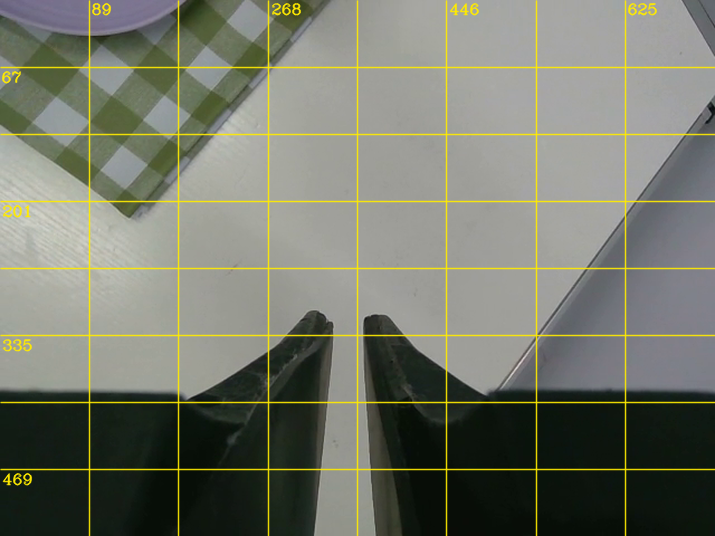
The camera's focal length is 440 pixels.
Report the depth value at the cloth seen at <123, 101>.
~0.311 m.

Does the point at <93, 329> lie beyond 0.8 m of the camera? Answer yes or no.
No.

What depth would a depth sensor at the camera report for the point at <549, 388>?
~0.485 m.

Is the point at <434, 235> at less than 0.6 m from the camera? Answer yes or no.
Yes.

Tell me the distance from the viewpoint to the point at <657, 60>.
~0.450 m.

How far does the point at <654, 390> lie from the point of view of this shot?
~0.410 m.

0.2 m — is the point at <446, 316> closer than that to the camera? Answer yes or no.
No.

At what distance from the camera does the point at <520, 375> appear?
~0.480 m.

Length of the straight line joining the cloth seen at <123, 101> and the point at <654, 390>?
~0.516 m.

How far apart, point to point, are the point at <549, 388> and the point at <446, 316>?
~0.163 m.

